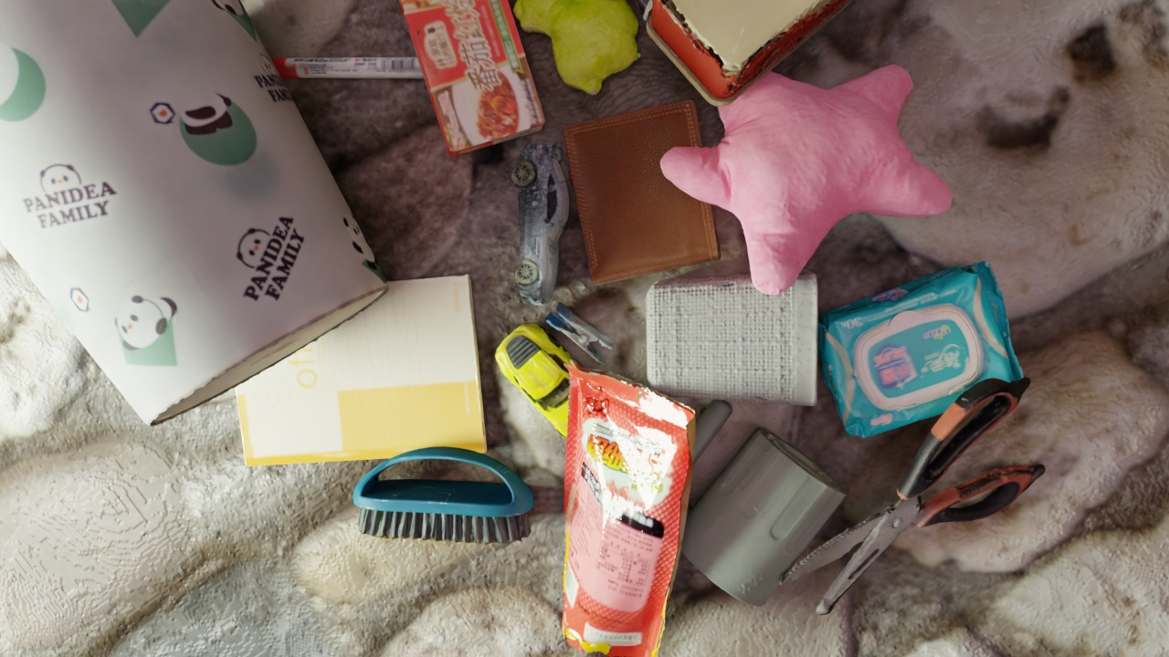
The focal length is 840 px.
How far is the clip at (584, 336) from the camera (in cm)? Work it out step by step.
Edge pixels: (553, 303), (613, 349)
True size parallel to the image plane ~ 5.8 cm
Size in the image = sqrt((613 - 553)**2 + (349 - 303)**2) = 76 px
Depth = focal length * true size / size in the image = 840 * 5.8 / 76 = 64.1 cm
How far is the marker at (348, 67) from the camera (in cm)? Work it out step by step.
Edge pixels: (276, 68), (421, 68)
True size parallel to the image plane ~ 11.1 cm
Size in the image = 421 - 276 = 145 px
Depth = focal length * true size / size in the image = 840 * 11.1 / 145 = 64.3 cm
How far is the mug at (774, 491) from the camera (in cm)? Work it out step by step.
Edge pixels: (698, 416), (830, 517)
True size parallel to the image plane ~ 12.4 cm
Size in the image = sqrt((830 - 698)**2 + (517 - 416)**2) = 166 px
Depth = focal length * true size / size in the image = 840 * 12.4 / 166 = 62.7 cm
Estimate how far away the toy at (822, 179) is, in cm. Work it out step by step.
Edge pixels: (678, 188), (909, 74)
True size parallel to the image plane ~ 17.7 cm
Size in the image = sqrt((909 - 678)**2 + (188 - 74)**2) = 258 px
Depth = focal length * true size / size in the image = 840 * 17.7 / 258 = 57.6 cm
